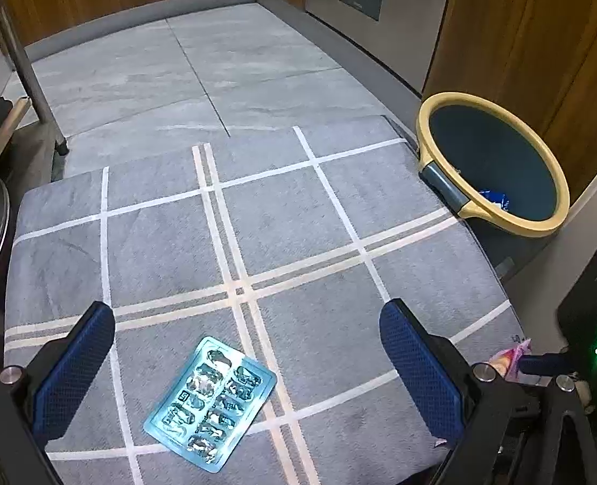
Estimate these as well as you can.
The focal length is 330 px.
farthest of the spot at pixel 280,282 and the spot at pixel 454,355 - the spot at pixel 280,282
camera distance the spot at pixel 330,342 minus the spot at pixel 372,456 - 5.2cm
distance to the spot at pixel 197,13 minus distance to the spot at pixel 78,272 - 90.2cm
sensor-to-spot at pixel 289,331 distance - 27.4cm
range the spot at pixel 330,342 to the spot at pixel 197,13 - 150.1cm
